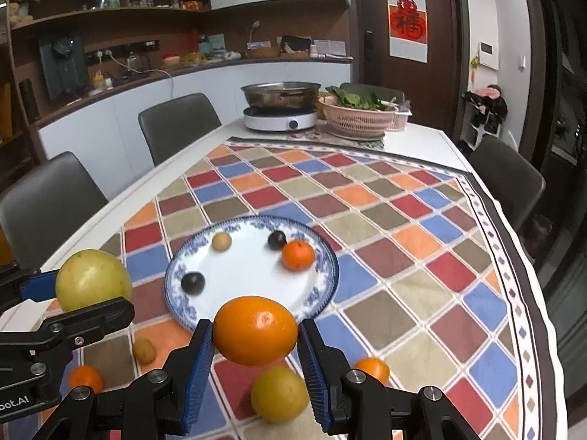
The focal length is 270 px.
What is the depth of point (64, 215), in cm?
71.0
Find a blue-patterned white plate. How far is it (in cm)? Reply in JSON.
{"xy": [250, 267], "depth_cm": 34.6}
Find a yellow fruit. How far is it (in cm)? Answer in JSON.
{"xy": [92, 277], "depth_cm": 12.2}
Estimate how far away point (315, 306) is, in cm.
27.8
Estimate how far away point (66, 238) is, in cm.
71.5
